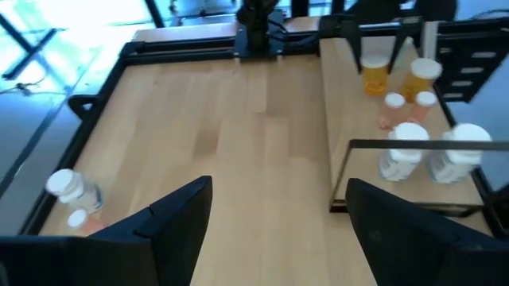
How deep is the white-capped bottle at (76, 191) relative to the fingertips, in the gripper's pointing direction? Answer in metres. about 0.26m
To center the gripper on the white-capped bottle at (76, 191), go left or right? left
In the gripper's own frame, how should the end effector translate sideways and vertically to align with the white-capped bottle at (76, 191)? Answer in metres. 0.30m to the left and 0.15m down
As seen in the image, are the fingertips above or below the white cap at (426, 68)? below
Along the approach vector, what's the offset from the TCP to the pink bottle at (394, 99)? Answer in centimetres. about 29cm
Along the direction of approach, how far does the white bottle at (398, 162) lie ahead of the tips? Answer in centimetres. about 22cm
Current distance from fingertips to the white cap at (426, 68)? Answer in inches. about 17in
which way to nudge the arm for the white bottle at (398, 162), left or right right
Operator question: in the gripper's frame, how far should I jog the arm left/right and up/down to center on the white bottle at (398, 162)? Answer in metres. 0.18m to the right and 0.08m down
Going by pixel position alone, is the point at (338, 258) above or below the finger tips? below
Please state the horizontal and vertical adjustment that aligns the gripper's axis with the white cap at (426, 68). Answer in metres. 0.27m to the right and 0.03m up
